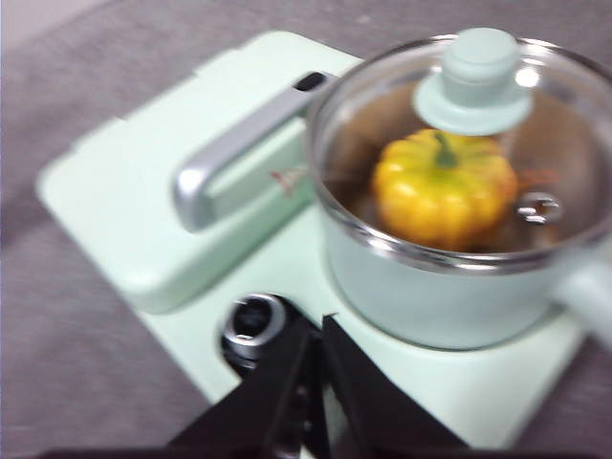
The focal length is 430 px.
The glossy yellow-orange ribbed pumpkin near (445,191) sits 24.3cm from the camera.
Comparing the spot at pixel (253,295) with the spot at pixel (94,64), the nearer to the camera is the spot at pixel (253,295).
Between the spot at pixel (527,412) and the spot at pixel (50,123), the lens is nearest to the spot at pixel (527,412).
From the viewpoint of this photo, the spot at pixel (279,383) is 8.5cm away.
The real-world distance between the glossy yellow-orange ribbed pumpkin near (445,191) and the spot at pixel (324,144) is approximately 7.3cm.
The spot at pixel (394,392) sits 8.1cm from the camera.
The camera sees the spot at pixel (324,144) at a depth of 23.9cm.
